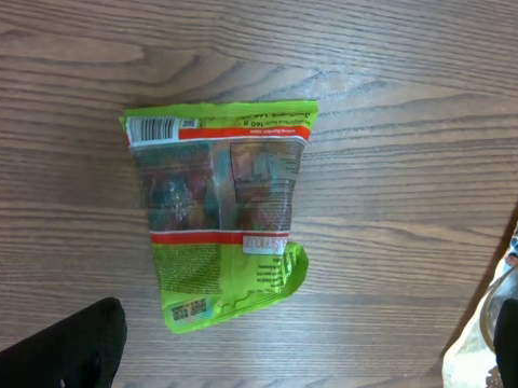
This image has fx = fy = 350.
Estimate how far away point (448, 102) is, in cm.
29.9
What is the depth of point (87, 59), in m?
0.250
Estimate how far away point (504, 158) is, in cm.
31.9
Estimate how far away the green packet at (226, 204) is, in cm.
26.4
